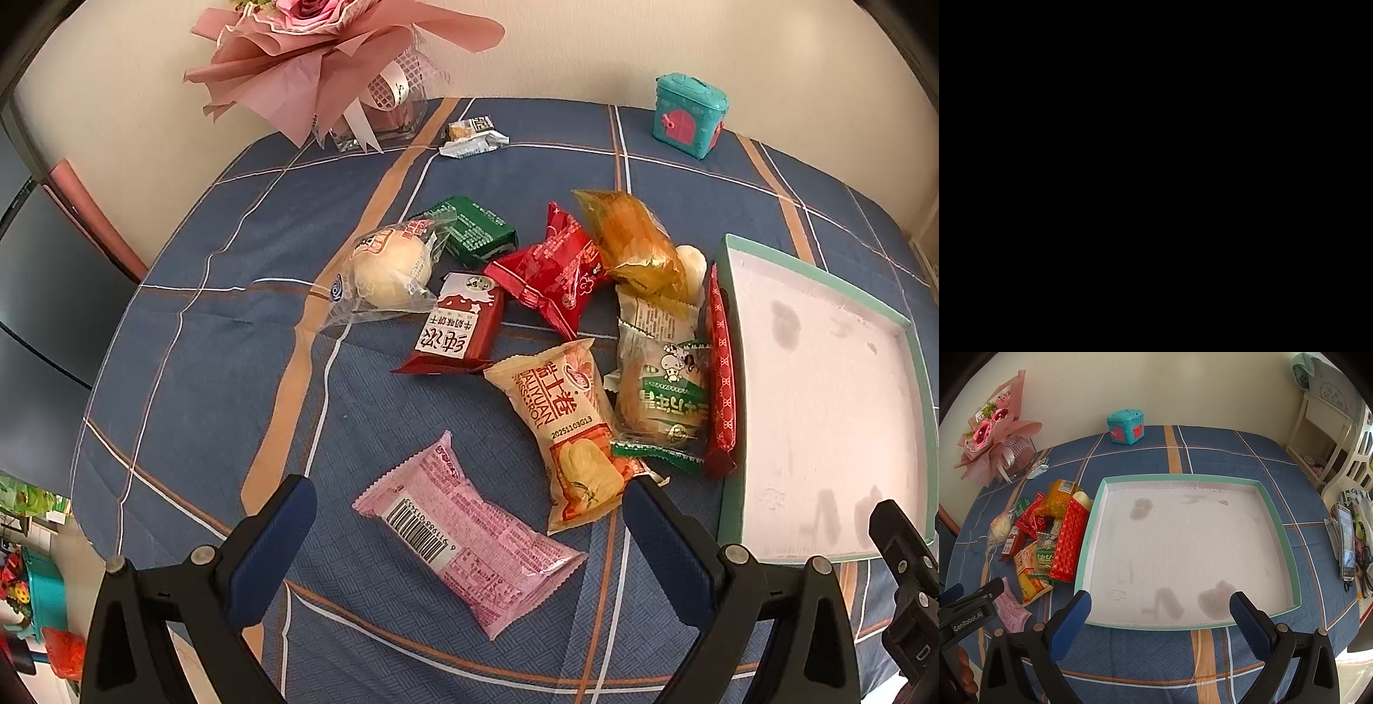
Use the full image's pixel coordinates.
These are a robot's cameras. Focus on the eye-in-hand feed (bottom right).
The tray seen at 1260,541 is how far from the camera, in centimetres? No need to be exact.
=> The tray seen at 1260,541 is at a depth of 23 centimetres.
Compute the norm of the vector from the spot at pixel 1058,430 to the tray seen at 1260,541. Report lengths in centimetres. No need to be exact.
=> The distance of the spot at pixel 1058,430 from the tray seen at 1260,541 is about 65 centimetres.
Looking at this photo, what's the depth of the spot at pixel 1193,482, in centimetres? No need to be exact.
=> The z-distance from the camera to the spot at pixel 1193,482 is 28 centimetres.
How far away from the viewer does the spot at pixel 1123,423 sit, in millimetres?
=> The spot at pixel 1123,423 has a depth from the camera of 325 millimetres.
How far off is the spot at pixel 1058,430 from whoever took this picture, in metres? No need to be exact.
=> The camera sees the spot at pixel 1058,430 at a depth of 0.40 metres.
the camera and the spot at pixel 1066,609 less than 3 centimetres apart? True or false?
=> False.
